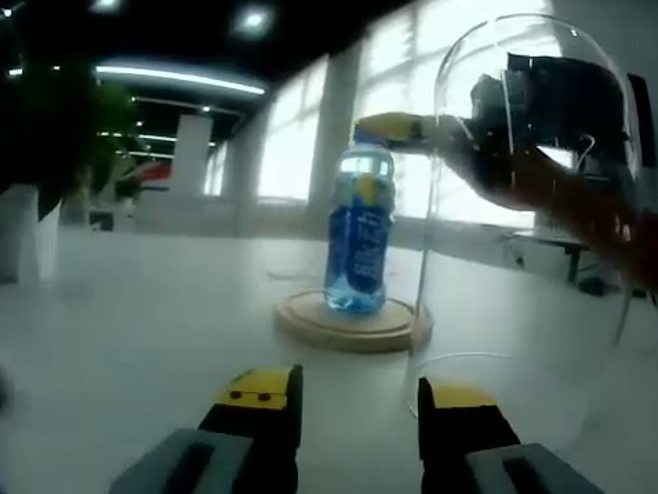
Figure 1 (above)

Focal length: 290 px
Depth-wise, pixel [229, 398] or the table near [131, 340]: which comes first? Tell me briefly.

Pixel [229, 398], it seems.

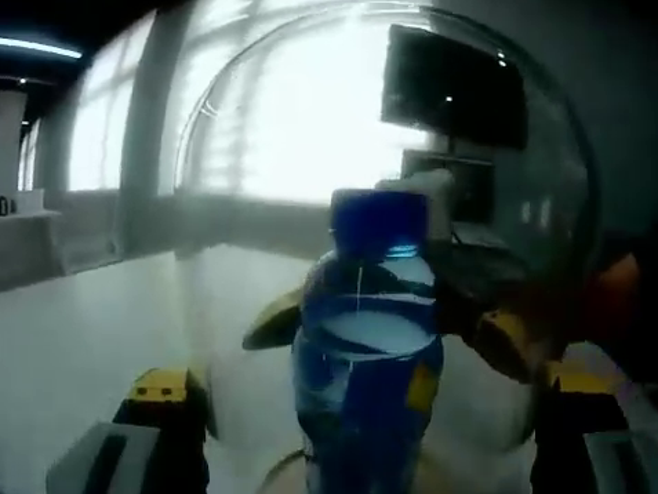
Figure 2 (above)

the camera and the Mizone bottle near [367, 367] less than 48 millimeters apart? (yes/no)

No

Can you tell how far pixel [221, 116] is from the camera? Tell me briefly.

It's about 1575 millimeters away.

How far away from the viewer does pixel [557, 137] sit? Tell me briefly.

Estimated at 852 millimeters.

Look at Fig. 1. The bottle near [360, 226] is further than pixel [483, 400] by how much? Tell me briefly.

The bottle near [360, 226] sits 219 millimeters further back.

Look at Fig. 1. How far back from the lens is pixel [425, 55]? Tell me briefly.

1738 millimeters, roughly.

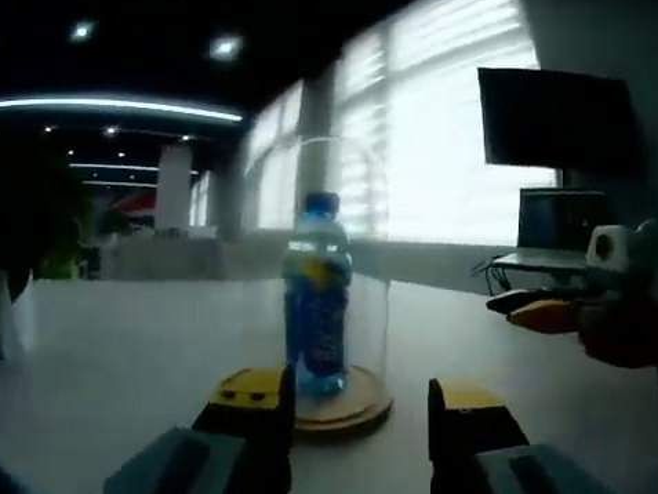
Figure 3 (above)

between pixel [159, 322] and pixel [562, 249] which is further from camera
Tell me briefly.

Pixel [562, 249].

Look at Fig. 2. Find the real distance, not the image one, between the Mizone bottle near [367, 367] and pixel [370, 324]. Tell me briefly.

Straight line: 15 millimeters.

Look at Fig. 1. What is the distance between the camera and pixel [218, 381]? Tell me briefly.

Close to 186 millimeters.

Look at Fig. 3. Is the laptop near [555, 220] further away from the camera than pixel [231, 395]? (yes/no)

Yes

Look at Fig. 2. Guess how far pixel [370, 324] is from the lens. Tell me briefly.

Roughly 98 millimeters from the viewpoint.

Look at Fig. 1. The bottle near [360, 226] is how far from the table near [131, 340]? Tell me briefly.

Straight line: 255 millimeters.

